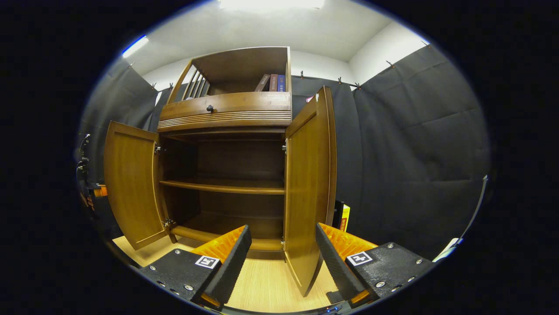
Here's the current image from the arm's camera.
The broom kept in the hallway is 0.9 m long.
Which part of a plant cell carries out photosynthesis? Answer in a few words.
The chloroplast

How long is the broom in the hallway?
The broom in the hallway is 0.9 m long.

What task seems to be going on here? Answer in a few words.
Opening or closing a cabinet

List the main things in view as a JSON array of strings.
["wooden cabinet", "books", "black curtains", "gripper fingers", "ceiling light"]

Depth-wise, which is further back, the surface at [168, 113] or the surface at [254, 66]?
the surface at [254, 66]

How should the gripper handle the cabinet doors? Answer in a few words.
Swing them gently on their hinges

